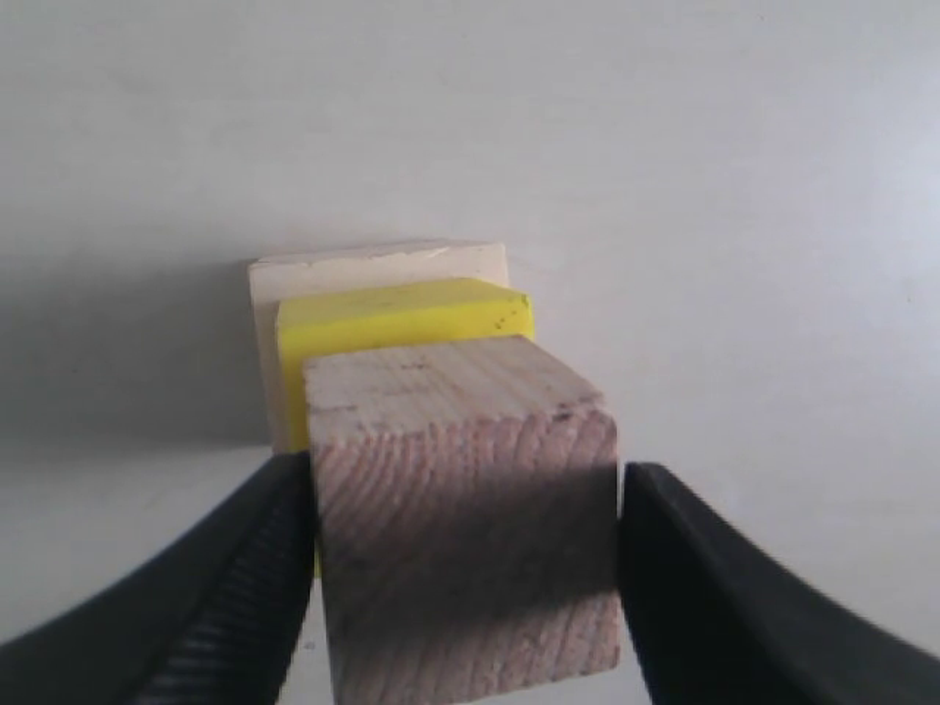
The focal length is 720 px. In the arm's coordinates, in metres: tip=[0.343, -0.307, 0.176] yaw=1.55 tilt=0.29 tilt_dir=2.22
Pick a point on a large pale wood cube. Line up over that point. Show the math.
Large pale wood cube: at (464, 456)
Where the gripper would land: (477, 512)
Offset right in the image ≈ -0.004 m
Offset up in the image ≈ 0.014 m
Image right, in the arm's axes = (cos(yaw), sin(yaw)) = (cos(1.55), sin(1.55)) = (0.021, 1.000)
Image up, in the arm's axes = (-sin(yaw), cos(yaw)) = (-1.000, 0.021)
Move = offset right × image right + offset up × image up = -0.004 × (0.021, 1.000) + 0.014 × (-1.000, 0.021) = (-0.014, -0.004) m
New position = tip + move = (0.343, -0.307) + (-0.014, -0.004) = (0.329, -0.311) m
Distance to move = √((-0.014)² + (-0.004)²) = 0.015 m
Lined up before moving (within 0.02 m)? 0.015 < 0.02, so yes
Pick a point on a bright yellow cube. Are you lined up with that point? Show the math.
Bright yellow cube: at (448, 309)
Where the gripper would land: (477, 512)
Offset right in the image ≈ 0.006 m (measured parallel to the ground, though from here the point appears left of the landing spot)
Offset up in the image ≈ 0.025 m
Image right, in the arm's axes = (cos(yaw), sin(yaw)) = (cos(1.55), sin(1.55)) = (0.021, 1.000)
Image up, in the arm's axes = (-sin(yaw), cos(yaw)) = (-1.000, 0.021)
Move = offset right × image right + offset up × image up = 0.006 × (0.021, 1.000) + 0.025 × (-1.000, 0.021) = (-0.025, 0.007) m
New position = tip + move = (0.343, -0.307) + (-0.025, 0.007) = (0.318, -0.300) m
Distance to move = √((-0.025)² + 0.007²) = 0.026 m
Lined up (within 0.02 m)? 0.026 ≥ 0.02, so no
